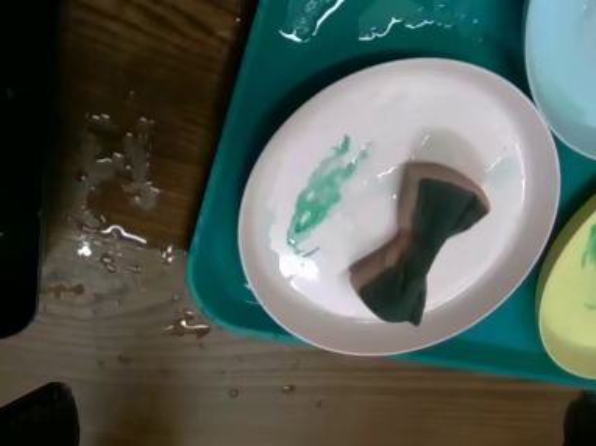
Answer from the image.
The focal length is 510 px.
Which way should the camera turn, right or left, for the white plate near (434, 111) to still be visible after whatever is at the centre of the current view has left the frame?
right

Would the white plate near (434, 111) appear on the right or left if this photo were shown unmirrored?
right

